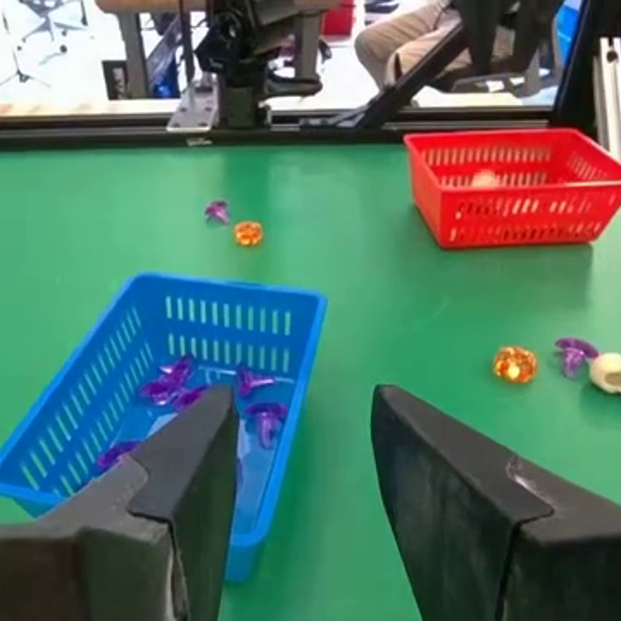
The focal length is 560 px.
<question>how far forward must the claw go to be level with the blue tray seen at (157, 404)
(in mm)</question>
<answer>The approach depth from the fingertips to the blue tray seen at (157, 404) is about 179mm.</answer>
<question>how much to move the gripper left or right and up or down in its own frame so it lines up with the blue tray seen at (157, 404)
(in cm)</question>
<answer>The alignment correction needed for the blue tray seen at (157, 404) in the gripper's own frame is 6.3cm to the left and 9.8cm down.</answer>
